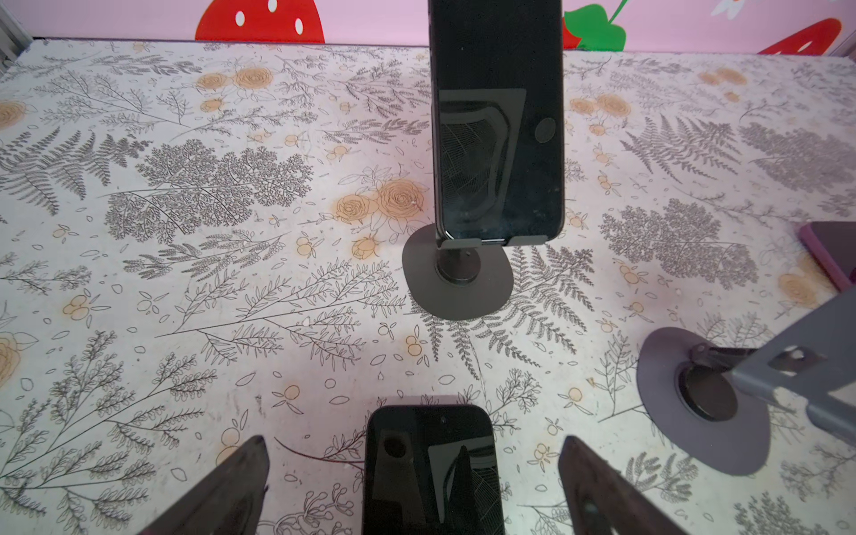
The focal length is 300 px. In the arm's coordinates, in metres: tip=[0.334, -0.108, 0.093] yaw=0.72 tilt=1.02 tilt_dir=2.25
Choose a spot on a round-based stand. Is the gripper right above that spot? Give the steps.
Round-based stand: at (459, 281)
Going straight down, the gripper lands at: (407, 457)
Offset right in the picture ≈ 0.035 m
Offset up in the picture ≈ 0.102 m
Picture right, in the arm's axes = (cos(yaw), sin(yaw)) = (cos(0.72), sin(0.72)) = (0.752, 0.659)
Picture up, in the arm's axes = (-sin(yaw), cos(yaw)) = (-0.659, 0.752)
Move = offset right × picture right + offset up × picture up = 0.035 × (0.752, 0.659) + 0.102 × (-0.659, 0.752) = (-0.041, 0.100) m
New position = tip + move = (0.334, -0.108) + (-0.041, 0.100) = (0.293, -0.008) m
Length of the move = √((-0.041)² + 0.100²) = 0.108 m
Lined up (within 0.02 m)? 0.108 ≥ 0.02, so no
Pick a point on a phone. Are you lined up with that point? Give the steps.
Phone: at (497, 125)
Going straight down, the gripper lands at: (407, 457)
Offset right in the picture ≈ 0.040 m
Offset up in the picture ≈ 0.135 m
Picture right, in the arm's axes = (cos(yaw), sin(yaw)) = (cos(0.72), sin(0.72)) = (0.752, 0.659)
Picture up, in the arm's axes = (-sin(yaw), cos(yaw)) = (-0.659, 0.752)
Move = offset right × picture right + offset up × picture up = 0.040 × (0.752, 0.659) + 0.135 × (-0.659, 0.752) = (-0.059, 0.128) m
New position = tip + move = (0.334, -0.108) + (-0.059, 0.128) = (0.275, 0.020) m
Length of the move = √((-0.059)² + 0.128²) = 0.141 m
Lined up (within 0.02 m)? 0.141 ≥ 0.02, so no
